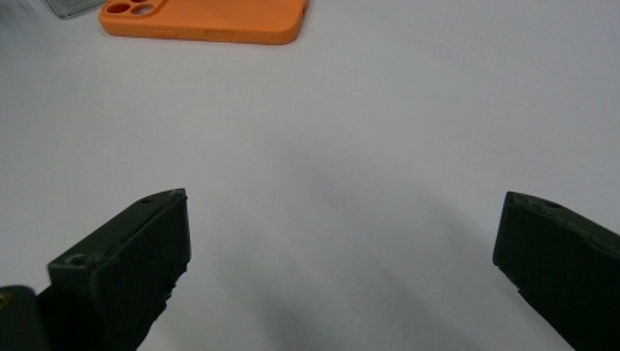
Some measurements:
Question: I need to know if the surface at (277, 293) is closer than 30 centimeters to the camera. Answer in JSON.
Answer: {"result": true}

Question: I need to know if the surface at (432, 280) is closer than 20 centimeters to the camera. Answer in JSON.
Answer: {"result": true}

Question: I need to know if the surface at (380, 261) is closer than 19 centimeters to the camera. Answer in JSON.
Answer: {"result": true}

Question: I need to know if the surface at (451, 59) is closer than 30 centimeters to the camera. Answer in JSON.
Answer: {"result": true}

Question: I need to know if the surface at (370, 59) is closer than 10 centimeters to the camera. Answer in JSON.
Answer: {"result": false}

